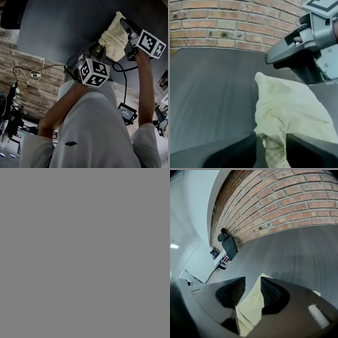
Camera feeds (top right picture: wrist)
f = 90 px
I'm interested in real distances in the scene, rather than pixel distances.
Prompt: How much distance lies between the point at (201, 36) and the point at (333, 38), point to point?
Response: 0.675 m

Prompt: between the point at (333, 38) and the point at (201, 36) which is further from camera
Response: the point at (201, 36)

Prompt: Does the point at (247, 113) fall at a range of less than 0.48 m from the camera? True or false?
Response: true

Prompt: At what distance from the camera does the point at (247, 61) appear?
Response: 0.482 m

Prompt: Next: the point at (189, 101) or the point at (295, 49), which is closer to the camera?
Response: the point at (295, 49)

